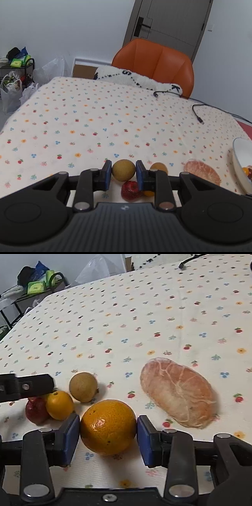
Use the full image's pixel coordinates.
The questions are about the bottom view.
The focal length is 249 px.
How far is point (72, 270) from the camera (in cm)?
179.8
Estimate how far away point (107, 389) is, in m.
0.224
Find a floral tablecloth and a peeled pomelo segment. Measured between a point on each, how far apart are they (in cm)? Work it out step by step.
Floral tablecloth: pixel (169, 314), depth ≈ 28.8 cm
Peeled pomelo segment: pixel (179, 397), depth ≈ 16.9 cm
Offset in the image plane ≈ 8.5 cm
Depth offset = 28.8 - 16.9 = 11.9 cm
Total distance = sqrt(offset in the image plane^2 + depth offset^2) = sqrt(8.5^2 + 11.9^2) = 14.6 cm
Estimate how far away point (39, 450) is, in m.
0.079
